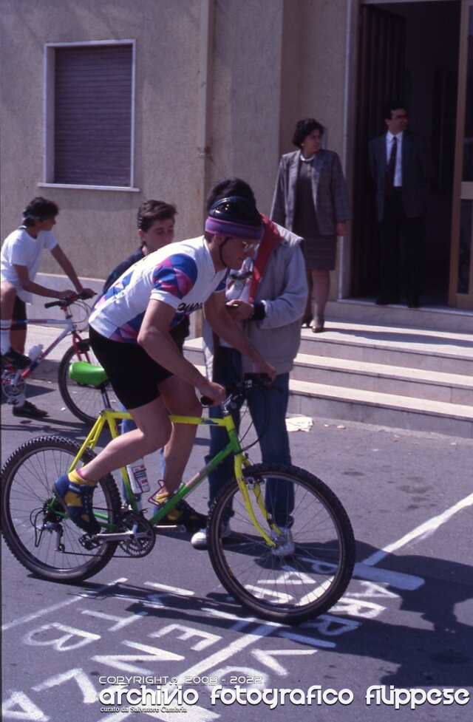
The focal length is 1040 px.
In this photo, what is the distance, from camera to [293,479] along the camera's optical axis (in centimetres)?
445

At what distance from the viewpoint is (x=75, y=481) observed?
187 inches

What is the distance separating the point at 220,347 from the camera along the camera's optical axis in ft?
17.2

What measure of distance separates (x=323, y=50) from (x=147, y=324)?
644cm

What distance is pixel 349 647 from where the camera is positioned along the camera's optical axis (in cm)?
430

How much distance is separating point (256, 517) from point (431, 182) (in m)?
8.44

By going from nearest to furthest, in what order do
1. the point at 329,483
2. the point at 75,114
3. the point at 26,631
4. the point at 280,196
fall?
the point at 26,631 → the point at 329,483 → the point at 280,196 → the point at 75,114

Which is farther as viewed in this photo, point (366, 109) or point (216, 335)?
point (366, 109)

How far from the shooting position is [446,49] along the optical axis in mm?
11836

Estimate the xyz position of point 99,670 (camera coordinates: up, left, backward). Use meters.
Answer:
(-1.22, 0.54, -4.09)

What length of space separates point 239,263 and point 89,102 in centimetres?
782

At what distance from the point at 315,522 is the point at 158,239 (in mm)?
2165

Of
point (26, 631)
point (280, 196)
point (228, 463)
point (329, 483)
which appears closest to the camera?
point (26, 631)

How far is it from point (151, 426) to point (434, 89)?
332 inches

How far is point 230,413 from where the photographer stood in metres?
5.03

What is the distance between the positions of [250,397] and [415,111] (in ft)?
23.9

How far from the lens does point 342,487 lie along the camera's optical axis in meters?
6.50

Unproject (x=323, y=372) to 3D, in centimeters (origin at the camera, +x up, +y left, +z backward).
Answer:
(-10, -73, -875)

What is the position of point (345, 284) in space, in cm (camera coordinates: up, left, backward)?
(75, -107, -1012)

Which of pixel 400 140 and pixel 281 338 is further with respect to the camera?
pixel 400 140

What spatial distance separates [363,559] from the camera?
530cm

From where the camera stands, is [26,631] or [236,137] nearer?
[26,631]

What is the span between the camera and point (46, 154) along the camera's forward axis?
1209 cm
